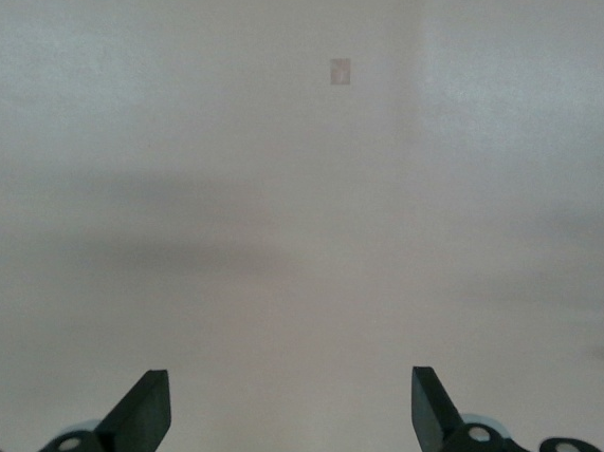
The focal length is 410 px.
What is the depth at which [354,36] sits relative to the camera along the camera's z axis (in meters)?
0.474

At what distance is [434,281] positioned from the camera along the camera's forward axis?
536 mm

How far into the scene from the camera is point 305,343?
0.566 meters

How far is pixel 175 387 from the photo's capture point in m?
0.591

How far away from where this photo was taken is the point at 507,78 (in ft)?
1.559

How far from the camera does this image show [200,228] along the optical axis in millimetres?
537

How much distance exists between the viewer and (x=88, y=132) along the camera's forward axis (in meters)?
0.517

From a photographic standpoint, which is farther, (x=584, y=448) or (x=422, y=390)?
(x=422, y=390)

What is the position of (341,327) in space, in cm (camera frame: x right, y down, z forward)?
(5.4, 13.9, 55.8)

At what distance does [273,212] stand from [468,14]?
1.084 ft

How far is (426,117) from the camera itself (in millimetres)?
490

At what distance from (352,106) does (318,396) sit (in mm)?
400

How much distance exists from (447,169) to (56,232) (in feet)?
1.681

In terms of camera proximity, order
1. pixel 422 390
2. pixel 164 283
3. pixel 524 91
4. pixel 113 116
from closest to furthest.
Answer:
pixel 422 390 → pixel 524 91 → pixel 113 116 → pixel 164 283

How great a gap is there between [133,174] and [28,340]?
289mm

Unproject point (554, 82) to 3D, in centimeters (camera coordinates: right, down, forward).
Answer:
(30.3, -17.2, 47.3)

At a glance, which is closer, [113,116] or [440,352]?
[113,116]

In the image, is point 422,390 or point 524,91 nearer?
point 422,390

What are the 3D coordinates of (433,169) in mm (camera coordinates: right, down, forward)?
(164, -71, 504)

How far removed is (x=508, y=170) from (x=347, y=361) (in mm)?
330

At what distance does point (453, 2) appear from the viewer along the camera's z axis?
460 mm

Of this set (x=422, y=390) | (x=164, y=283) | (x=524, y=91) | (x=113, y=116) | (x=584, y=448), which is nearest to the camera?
(x=584, y=448)

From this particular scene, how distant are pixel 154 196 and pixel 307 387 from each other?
13.12 inches
